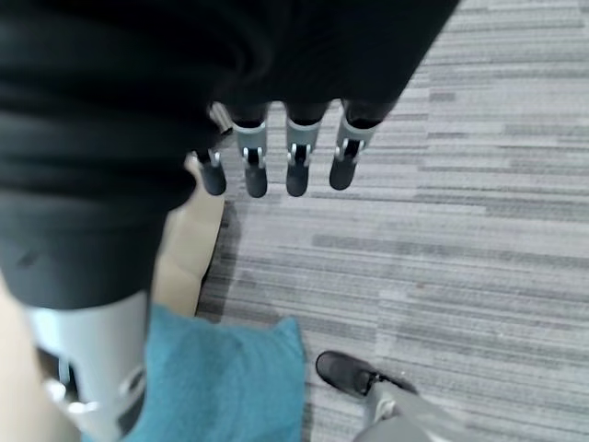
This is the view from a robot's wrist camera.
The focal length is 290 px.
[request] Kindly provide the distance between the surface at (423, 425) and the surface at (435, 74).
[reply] Around 0.736 metres, point to point.
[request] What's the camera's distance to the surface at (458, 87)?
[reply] About 0.663 metres from the camera.
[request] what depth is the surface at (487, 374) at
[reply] About 0.490 metres.
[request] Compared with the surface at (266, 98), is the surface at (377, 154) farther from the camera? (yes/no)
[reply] yes
